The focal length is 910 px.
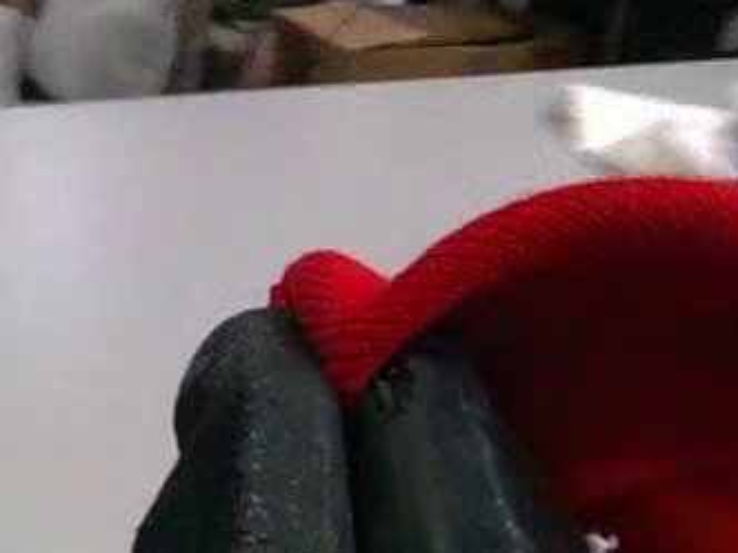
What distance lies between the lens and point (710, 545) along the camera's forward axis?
0.095 meters

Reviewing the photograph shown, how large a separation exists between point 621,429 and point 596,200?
28 mm

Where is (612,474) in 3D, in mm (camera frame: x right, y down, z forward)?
(25, 21, 97)

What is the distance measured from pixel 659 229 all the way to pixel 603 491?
3.4 centimetres

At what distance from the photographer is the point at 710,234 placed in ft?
0.254

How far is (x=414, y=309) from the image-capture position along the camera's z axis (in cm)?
7.5

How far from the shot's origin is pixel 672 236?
0.078m

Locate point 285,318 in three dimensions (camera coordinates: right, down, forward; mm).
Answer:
(-8, 4, 82)

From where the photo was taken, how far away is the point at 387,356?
0.244 feet

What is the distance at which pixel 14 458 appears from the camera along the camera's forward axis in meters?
0.269

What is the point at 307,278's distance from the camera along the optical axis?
83 millimetres

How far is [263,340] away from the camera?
7.7 centimetres

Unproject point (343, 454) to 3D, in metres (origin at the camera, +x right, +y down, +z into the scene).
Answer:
(-0.002, 0.014, 0.069)

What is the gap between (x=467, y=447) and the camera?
0.066m
